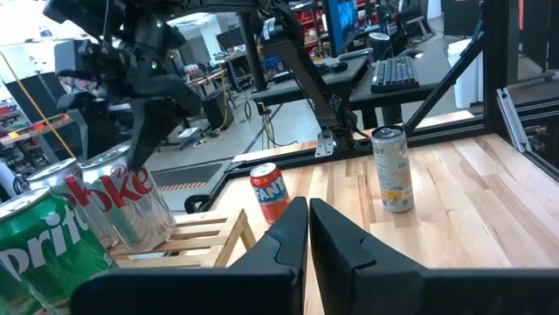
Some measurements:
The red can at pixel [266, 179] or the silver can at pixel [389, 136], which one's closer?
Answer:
The silver can.
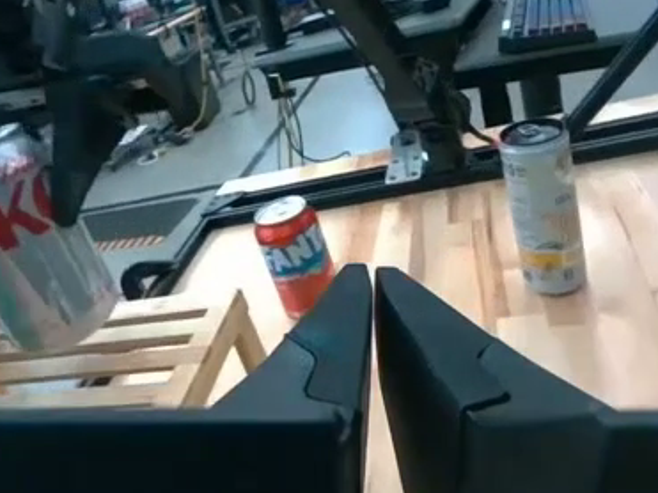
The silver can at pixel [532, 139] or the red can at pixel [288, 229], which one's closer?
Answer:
The silver can.
